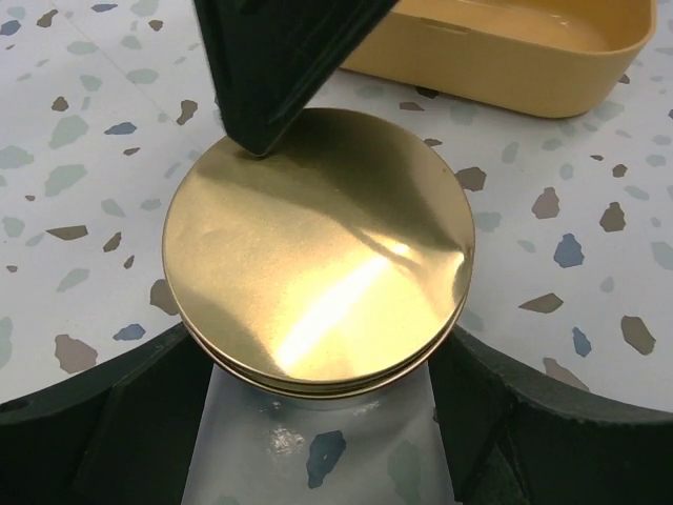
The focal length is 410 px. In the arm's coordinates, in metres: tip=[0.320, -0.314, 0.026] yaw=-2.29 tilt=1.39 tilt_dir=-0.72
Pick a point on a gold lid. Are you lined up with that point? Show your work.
Gold lid: pixel (315, 253)
Spot straight below the gripper: (320, 323)
Error right in the picture ~ 0.002 m
Error up in the picture ~ -0.002 m
Picture right, in the arm's axes = (cos(yaw), sin(yaw)) = (cos(-2.29), sin(-2.29)) = (-0.659, -0.752)
Picture up, in the arm's axes = (-sin(yaw), cos(yaw)) = (0.752, -0.659)
Move = error right * picture right + error up * picture up = 0.002 * (-0.659, -0.752) + (-0.002) * (0.752, -0.659) = (-0.003, 0.000) m
New position = tip + move = (0.320, -0.314) + (-0.003, 0.000) = (0.317, -0.314) m
Length of the move = sqrt((-0.003)**2 + 0.000**2) = 0.003 m
Lined up (within 0.02 m)? 0.003 < 0.02, so yes
